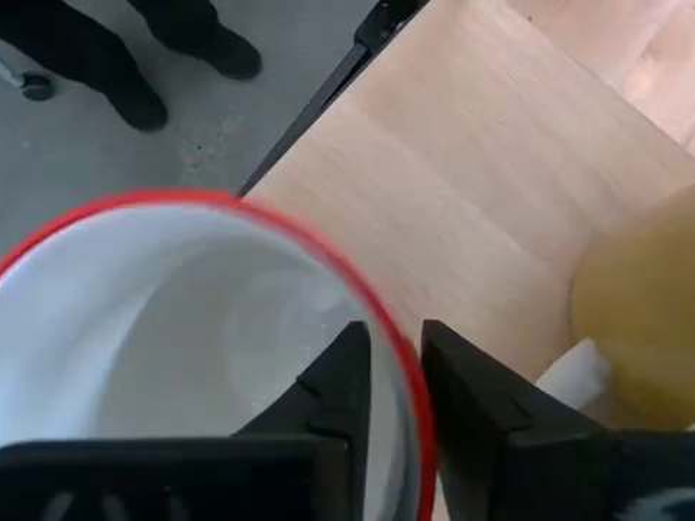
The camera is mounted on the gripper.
Input: Let me know the depth of the point at (433, 330).
[A] 0.10 metres
[B] 0.14 metres
Output: A
Input: What distance separates the point at (31, 185) from the point at (649, 201)?
[A] 0.73 metres
[B] 1.28 metres
[C] 3.94 metres
[D] 2.24 metres
Output: B
Input: Give me the direct distance from the point at (433, 330) to the point at (28, 87).
[A] 1.28 metres
[B] 3.25 metres
[C] 2.04 metres
Output: A
Input: Can you tell how much farther the camera is from the point at (2, 353) than from the point at (262, 456)?
[A] 0.03 metres
[B] 0.11 metres
[C] 0.04 metres
[D] 0.07 metres
Output: D
Input: What is the depth value of the point at (494, 329)?
[A] 0.34 metres
[B] 0.18 metres
[C] 1.22 metres
[D] 0.64 metres
Output: B
Input: what is distance of the point at (31, 185) to the camera
[A] 1.93 metres
[B] 1.11 metres
Output: B
